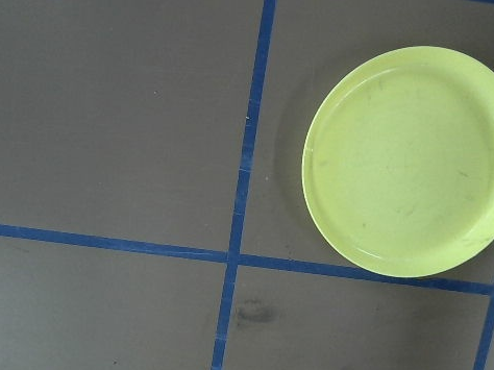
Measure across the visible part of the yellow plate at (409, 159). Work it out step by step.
Physical size ~ 18.6 cm
Edges: (406, 47), (406, 277)
Size in the image = 277 - 47 = 230 px
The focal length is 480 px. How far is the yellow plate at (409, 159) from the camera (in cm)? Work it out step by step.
Depth = focal length * physical size / size in the image = 480 * 18.6 / 230 = 38.8 cm
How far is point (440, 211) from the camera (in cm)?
41.0
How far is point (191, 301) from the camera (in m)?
0.43
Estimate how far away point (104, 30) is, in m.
0.39
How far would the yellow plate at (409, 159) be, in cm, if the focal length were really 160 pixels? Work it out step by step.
Depth = focal length * physical size / size in the image = 160 * 18.6 / 230 = 12.9 cm
